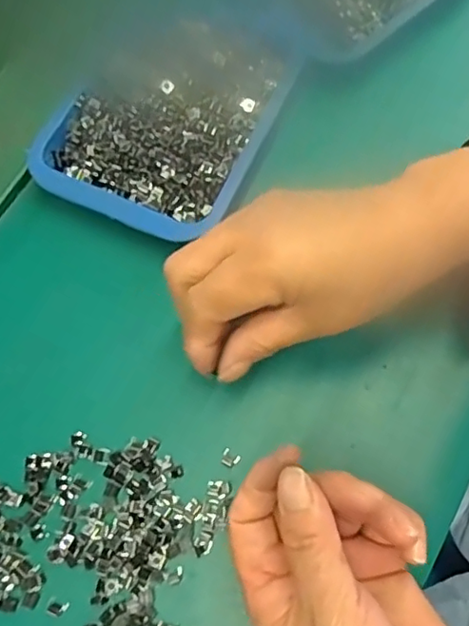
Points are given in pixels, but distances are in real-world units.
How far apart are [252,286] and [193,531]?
129mm

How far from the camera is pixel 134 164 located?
337mm

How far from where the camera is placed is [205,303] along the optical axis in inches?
9.89

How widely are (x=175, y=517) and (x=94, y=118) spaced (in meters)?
0.23

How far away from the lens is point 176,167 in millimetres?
332

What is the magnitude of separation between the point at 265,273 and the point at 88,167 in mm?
156

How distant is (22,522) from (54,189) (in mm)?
177

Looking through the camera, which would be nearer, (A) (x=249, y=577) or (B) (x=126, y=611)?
(A) (x=249, y=577)

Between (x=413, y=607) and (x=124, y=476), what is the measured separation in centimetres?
15.2

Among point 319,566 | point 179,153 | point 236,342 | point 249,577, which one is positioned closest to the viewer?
point 319,566

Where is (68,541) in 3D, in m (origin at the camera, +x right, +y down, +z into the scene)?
(-0.079, 0.111, 0.285)

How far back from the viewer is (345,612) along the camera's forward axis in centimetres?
20.2

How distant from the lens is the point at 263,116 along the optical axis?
0.34 metres

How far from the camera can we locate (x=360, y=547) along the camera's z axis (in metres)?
0.25

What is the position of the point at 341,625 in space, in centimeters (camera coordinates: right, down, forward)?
(3.9, 11.4, 20.1)

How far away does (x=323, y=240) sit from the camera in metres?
0.24

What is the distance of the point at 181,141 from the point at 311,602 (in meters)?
0.25

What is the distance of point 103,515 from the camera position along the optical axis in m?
0.29

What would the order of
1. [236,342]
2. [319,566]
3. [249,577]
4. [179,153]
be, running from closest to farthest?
1. [319,566]
2. [249,577]
3. [236,342]
4. [179,153]

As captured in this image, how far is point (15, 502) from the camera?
0.30m

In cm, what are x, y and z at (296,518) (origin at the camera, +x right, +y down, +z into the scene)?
(2.5, 8.1, 22.2)

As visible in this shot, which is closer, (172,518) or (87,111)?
(172,518)

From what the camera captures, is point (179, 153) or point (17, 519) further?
point (179, 153)
